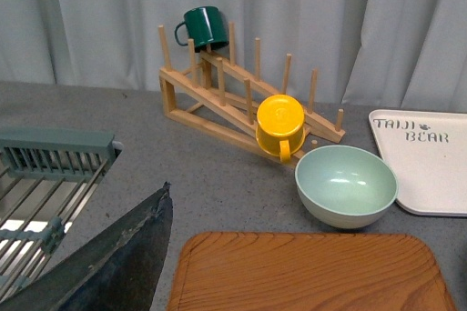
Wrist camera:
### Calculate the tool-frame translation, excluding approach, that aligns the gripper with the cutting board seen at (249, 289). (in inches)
2.0 left; 10.6 down

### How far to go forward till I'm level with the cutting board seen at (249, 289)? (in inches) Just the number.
6.9

